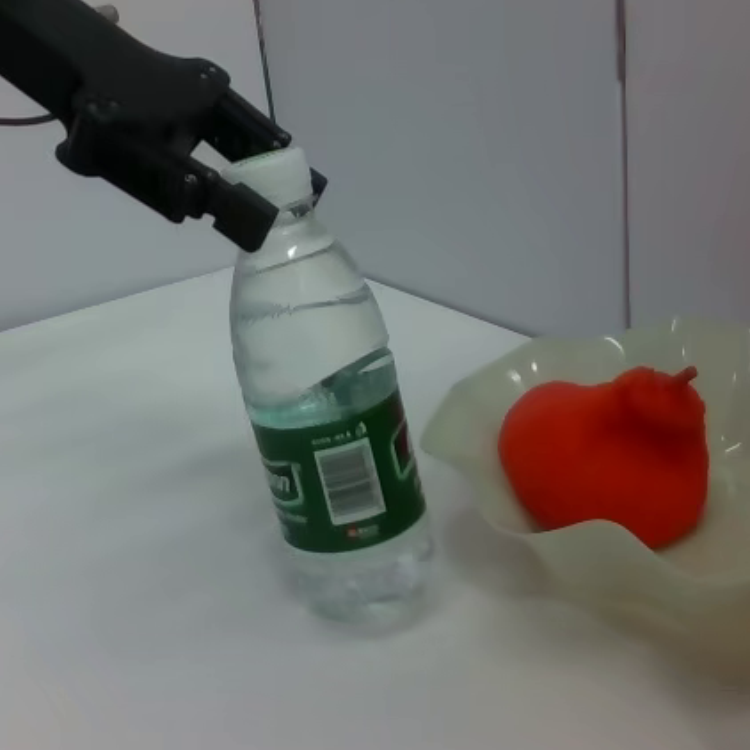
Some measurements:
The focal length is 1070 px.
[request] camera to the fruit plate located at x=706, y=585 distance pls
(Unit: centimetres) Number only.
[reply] 36.0
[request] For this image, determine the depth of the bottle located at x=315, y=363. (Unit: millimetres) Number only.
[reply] 413
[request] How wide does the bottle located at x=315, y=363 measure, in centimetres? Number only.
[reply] 6.0
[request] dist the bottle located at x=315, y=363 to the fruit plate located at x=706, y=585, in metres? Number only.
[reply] 0.156
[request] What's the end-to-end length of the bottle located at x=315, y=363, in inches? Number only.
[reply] 7.7
